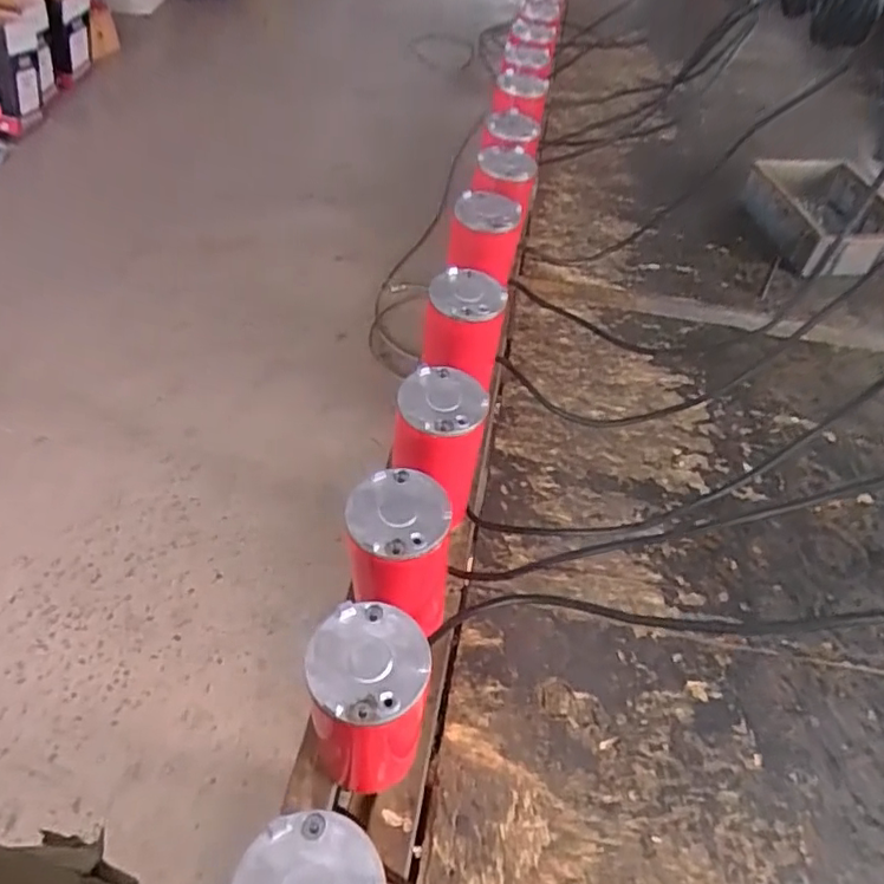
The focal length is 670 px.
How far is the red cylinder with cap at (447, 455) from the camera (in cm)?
61.4
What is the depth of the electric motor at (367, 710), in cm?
46.5
